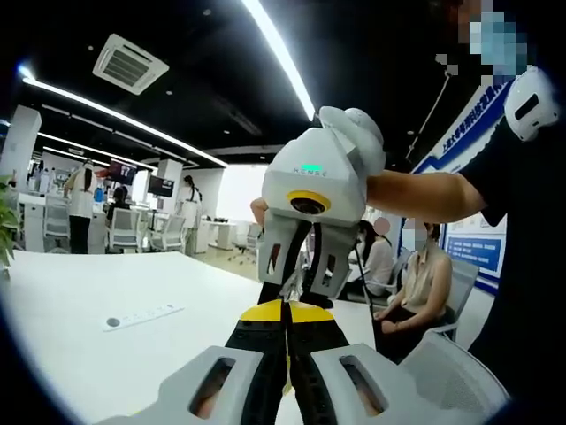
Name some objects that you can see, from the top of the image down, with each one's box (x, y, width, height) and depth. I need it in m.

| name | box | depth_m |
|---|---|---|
| black monitor | [148, 175, 26, 22] | 2.968 |
| gray mesh chair | [150, 215, 35, 36] | 2.558 |
| white desk | [208, 221, 28, 30] | 4.729 |
| gray mesh chair | [228, 223, 34, 41] | 4.502 |

